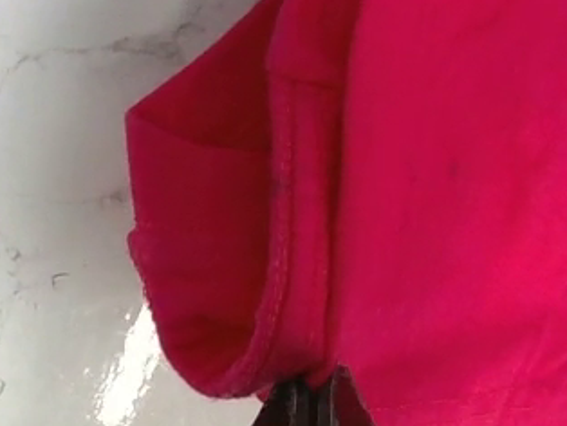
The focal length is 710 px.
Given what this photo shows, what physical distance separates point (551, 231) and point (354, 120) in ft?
0.257

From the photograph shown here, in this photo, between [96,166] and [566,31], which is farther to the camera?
[566,31]

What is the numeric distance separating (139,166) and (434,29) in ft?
0.261

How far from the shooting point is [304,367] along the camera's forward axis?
14.0 cm

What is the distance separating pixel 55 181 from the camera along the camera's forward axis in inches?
6.52

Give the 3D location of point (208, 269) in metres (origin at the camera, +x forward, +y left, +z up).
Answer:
(0.159, 0.017, -0.013)

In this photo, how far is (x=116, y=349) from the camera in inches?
7.11

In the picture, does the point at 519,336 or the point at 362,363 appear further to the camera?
the point at 519,336

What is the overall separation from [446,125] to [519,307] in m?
0.062

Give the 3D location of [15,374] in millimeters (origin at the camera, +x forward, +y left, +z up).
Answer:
(173, 65, -40)

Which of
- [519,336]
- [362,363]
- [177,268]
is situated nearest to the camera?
[177,268]

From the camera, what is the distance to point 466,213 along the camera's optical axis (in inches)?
7.59

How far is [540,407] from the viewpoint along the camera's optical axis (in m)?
0.228

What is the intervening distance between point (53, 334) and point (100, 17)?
75mm

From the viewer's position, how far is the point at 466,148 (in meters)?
0.190

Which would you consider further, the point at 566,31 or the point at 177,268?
the point at 566,31

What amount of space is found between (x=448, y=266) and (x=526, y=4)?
0.233ft

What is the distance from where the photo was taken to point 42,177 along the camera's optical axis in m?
0.164

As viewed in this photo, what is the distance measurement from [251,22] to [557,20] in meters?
0.084

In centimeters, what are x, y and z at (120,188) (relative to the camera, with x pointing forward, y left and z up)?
(17.1, 3.8, 0.5)

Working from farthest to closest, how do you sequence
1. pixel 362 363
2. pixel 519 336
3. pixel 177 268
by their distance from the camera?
1. pixel 519 336
2. pixel 362 363
3. pixel 177 268

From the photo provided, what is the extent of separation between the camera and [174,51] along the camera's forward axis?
0.552 ft

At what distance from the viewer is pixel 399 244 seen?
18.2 cm
